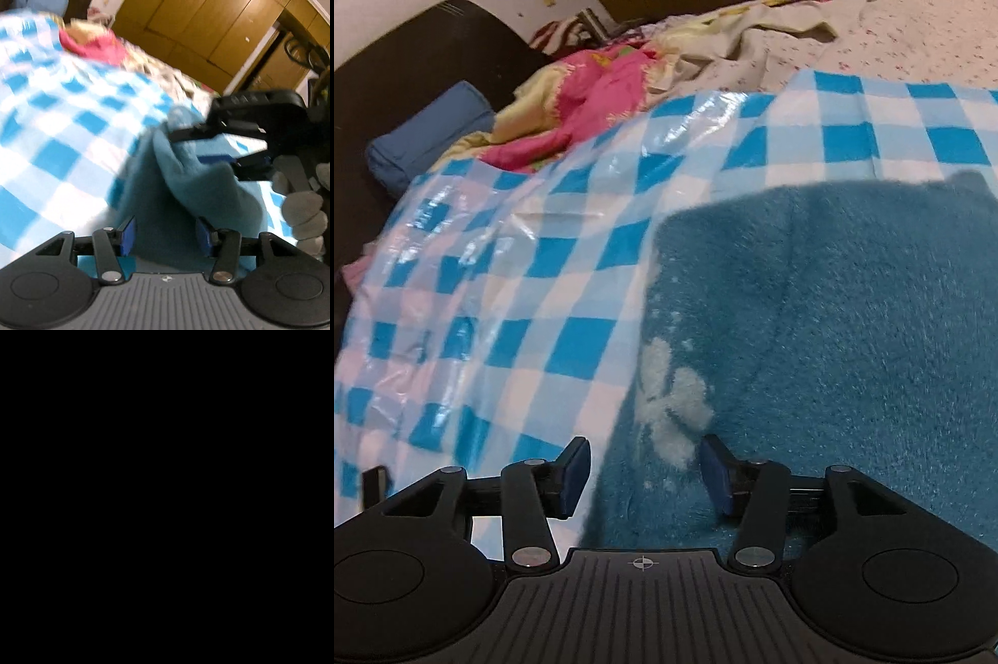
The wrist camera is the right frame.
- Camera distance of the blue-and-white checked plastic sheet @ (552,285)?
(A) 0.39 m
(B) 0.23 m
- A
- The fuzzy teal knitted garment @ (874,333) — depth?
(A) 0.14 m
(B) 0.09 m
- A
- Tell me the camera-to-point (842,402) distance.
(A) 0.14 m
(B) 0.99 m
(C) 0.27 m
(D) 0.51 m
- A
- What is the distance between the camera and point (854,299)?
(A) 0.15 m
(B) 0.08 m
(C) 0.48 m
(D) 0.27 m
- A
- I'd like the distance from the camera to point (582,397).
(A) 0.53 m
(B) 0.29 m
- B
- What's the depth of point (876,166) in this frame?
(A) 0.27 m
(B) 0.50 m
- A
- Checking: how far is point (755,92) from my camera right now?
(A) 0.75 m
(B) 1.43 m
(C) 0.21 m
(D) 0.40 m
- D
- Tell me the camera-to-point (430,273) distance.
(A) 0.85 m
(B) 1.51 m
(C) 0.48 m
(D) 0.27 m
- C
